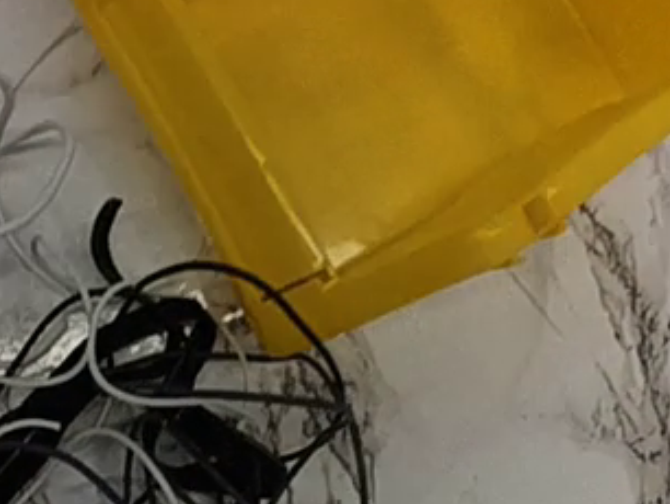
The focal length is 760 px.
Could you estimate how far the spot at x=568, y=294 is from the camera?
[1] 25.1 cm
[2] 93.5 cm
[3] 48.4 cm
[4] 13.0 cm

[1] 25.1 cm

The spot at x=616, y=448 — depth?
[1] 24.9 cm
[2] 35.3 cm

[1] 24.9 cm

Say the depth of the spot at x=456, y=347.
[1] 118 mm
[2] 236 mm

[2] 236 mm

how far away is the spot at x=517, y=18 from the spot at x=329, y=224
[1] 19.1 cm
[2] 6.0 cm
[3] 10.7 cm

[3] 10.7 cm

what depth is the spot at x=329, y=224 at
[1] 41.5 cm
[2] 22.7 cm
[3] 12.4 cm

[2] 22.7 cm

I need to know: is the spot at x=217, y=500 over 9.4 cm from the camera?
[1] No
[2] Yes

[2] Yes

